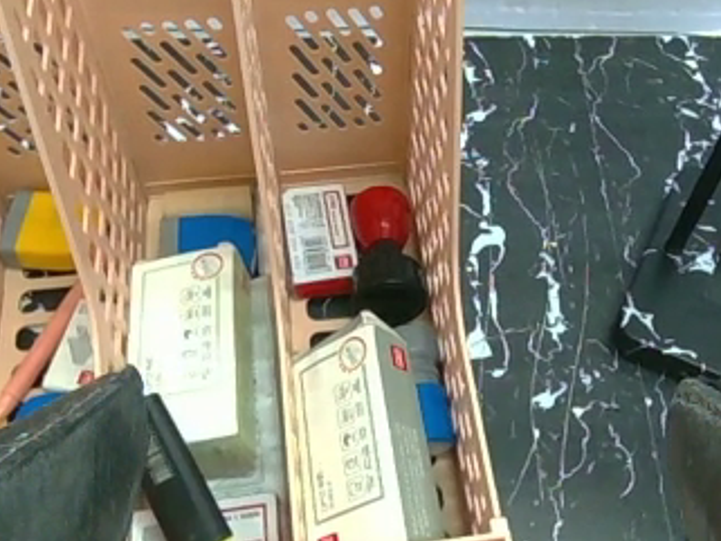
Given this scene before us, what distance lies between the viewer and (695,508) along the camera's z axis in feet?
0.426

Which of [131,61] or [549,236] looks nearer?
[131,61]

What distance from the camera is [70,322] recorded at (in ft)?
1.576

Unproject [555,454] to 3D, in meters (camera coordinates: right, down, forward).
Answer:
(0.102, 0.096, 0.452)

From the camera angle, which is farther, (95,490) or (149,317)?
(149,317)

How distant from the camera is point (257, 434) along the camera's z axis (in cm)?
42.7

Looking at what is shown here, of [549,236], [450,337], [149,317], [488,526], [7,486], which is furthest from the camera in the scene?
[549,236]

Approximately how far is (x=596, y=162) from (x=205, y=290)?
269mm

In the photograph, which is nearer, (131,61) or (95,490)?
(95,490)

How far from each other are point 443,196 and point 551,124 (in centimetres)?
20.9

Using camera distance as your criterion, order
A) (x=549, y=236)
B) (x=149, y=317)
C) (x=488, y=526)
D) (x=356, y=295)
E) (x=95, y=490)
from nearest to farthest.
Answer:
(x=95, y=490), (x=488, y=526), (x=149, y=317), (x=356, y=295), (x=549, y=236)

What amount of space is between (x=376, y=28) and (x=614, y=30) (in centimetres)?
25.8

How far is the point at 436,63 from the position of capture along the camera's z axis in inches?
14.74

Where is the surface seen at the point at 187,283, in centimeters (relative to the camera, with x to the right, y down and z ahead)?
(-8.7, 0.7, 45.1)

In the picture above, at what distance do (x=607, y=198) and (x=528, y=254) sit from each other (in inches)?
2.71

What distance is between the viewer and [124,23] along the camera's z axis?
0.431m

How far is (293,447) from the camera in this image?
389 millimetres

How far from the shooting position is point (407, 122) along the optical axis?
50.6cm

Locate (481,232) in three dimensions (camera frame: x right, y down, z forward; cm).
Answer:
(7.4, -2.3, 53.3)

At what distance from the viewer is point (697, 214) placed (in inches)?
18.60

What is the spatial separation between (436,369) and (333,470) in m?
0.084

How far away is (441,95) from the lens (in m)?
0.377

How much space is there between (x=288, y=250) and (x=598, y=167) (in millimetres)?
209
